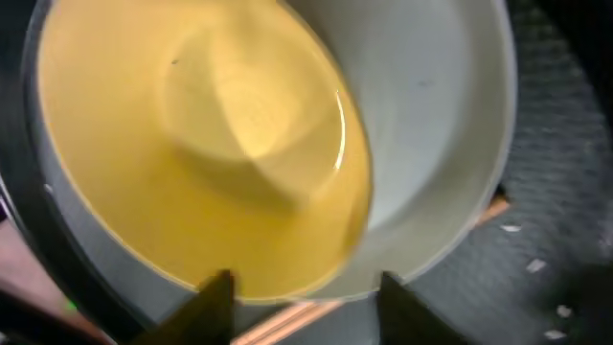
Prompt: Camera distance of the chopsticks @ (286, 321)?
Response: roughly 20.1 centimetres

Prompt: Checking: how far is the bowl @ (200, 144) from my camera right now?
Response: roughly 15.3 centimetres

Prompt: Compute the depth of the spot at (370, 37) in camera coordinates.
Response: roughly 11.4 centimetres

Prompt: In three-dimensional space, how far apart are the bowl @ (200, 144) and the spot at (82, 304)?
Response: roughly 20.2 centimetres

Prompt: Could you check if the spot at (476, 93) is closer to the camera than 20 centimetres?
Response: yes

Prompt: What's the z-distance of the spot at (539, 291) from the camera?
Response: roughly 13.9 centimetres

